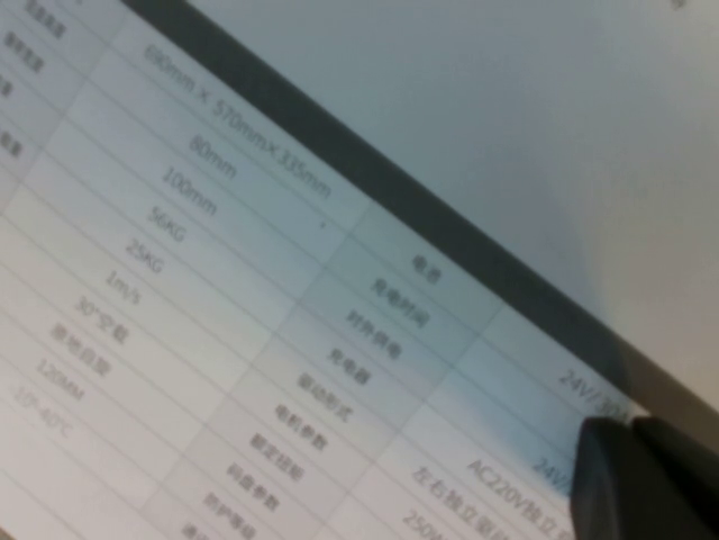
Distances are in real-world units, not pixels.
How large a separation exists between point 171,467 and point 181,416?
0.42 inches

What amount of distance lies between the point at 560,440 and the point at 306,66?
84 millimetres

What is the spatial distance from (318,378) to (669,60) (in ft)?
0.277

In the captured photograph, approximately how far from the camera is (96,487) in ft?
0.460

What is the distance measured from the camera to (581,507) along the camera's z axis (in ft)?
0.379

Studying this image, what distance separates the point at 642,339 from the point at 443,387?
0.036m

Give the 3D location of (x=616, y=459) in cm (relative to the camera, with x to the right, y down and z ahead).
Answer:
(3.7, 2.5, 9.9)

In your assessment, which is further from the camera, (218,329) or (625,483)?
(218,329)

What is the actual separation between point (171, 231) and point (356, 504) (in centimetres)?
6.4

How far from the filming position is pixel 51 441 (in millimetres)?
141

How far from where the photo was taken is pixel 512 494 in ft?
0.418

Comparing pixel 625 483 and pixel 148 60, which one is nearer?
pixel 625 483

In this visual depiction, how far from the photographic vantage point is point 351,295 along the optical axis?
129 millimetres

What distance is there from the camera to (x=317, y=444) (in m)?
0.133

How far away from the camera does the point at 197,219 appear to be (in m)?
0.133

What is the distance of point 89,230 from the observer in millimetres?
137

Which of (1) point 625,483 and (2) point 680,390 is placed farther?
(2) point 680,390

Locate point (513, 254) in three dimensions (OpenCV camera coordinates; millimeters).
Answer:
(29, -5, 124)

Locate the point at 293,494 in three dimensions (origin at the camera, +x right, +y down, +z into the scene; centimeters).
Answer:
(-1.2, 4.1, 13.4)

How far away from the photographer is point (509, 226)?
0.407 ft
